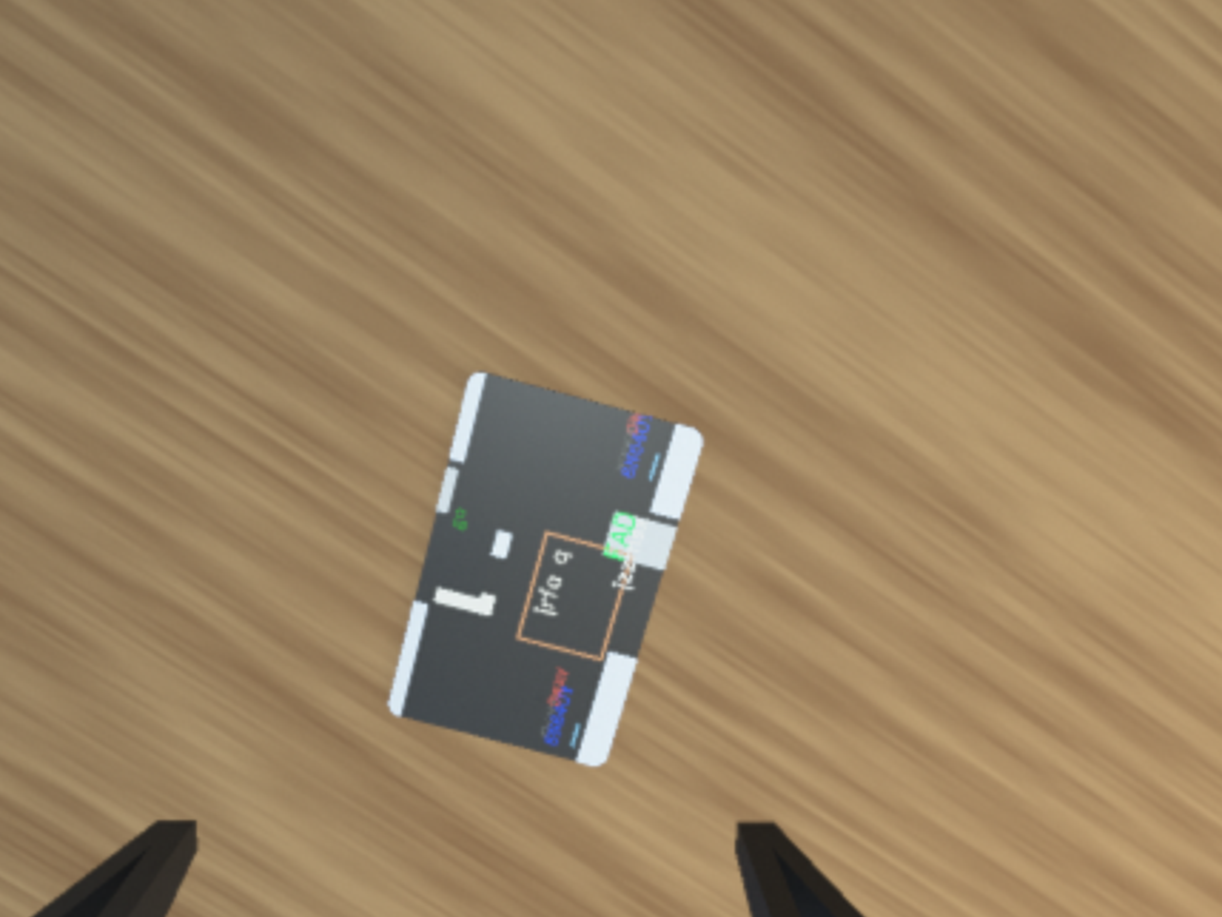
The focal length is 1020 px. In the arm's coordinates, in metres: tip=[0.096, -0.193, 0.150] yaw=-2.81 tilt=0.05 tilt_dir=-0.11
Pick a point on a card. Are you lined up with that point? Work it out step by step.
Card: pixel (542, 568)
Where the gripper would land: (525, 562)
Error right in the picture ≈ 0.004 m
Error up in the picture ≈ -0.001 m
Picture right, in the arm's axes = (cos(yaw), sin(yaw)) = (cos(-2.81), sin(-2.81)) = (-0.946, -0.326)
Picture up, in the arm's axes = (-sin(yaw), cos(yaw)) = (0.326, -0.946)
Move = error right × picture right + error up × picture up = 0.004 × (-0.946, -0.326) + (-0.001) × (0.326, -0.946) = (-0.004, 0.000) m
New position = tip + move = (0.096, -0.193) + (-0.004, 0.000) = (0.092, -0.193) m
Distance to move = √((-0.004)² + 0.000²) = 0.004 m
Lined up (within 0.02 m)? 0.004 < 0.02, so yes
